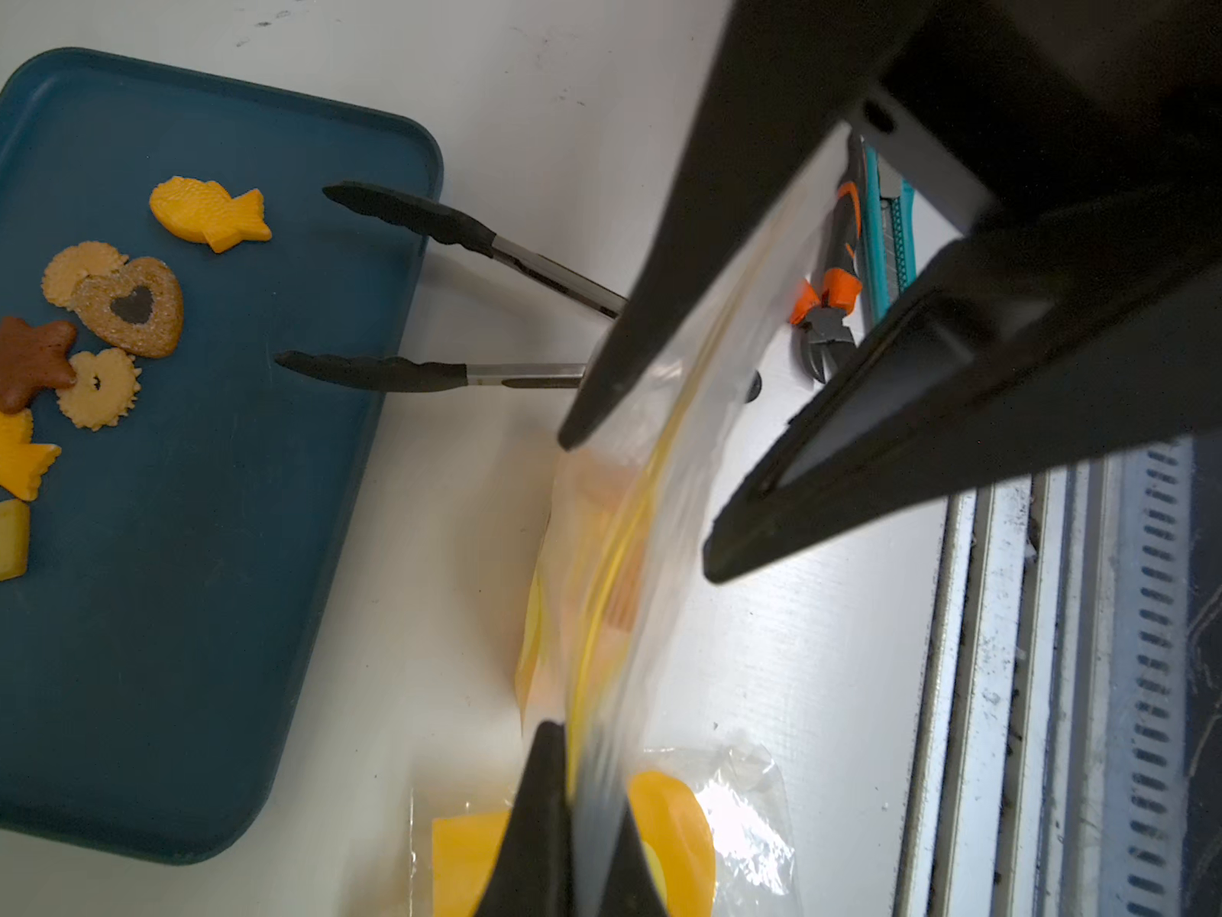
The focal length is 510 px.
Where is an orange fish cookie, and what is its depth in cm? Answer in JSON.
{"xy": [195, 208], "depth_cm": 28.1}
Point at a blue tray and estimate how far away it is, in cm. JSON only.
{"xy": [73, 701], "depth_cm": 24.3}
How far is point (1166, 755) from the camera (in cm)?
25.7
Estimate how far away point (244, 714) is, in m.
0.245
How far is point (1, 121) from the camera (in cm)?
30.0
